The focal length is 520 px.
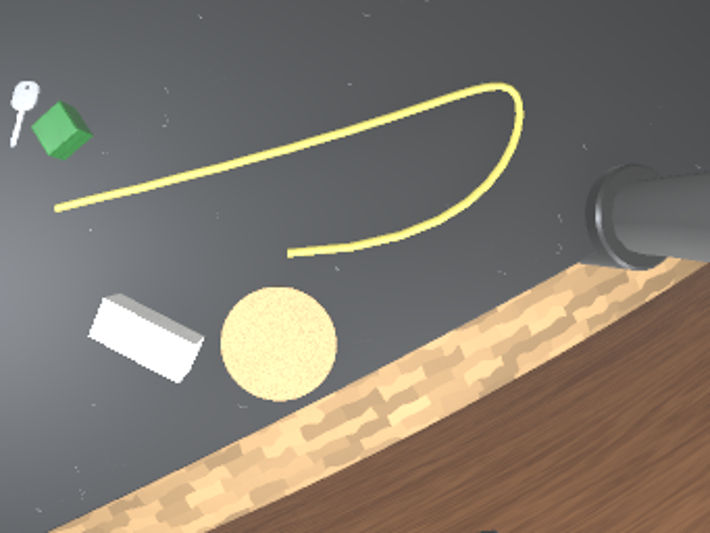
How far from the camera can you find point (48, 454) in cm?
38.1

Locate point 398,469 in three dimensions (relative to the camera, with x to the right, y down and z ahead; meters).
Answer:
(0.089, 0.399, 0.975)

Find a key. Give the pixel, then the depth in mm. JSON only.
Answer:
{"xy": [23, 105], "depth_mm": 363}

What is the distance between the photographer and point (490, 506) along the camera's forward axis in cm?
71.5

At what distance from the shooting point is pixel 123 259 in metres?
0.380

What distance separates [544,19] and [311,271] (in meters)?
0.292

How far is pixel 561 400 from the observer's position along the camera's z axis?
3.014 ft

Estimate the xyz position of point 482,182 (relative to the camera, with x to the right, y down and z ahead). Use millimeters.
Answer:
(99, -67, 399)

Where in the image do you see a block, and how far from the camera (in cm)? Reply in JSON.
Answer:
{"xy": [146, 336], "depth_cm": 35.1}

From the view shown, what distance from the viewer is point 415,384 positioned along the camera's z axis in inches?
43.28

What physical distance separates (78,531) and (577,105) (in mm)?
1352

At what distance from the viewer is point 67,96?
370mm

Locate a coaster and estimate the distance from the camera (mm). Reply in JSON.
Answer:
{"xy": [277, 344], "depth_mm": 389}

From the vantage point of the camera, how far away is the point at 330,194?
0.390 m

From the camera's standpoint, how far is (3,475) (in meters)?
0.378

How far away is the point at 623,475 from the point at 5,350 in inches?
29.81
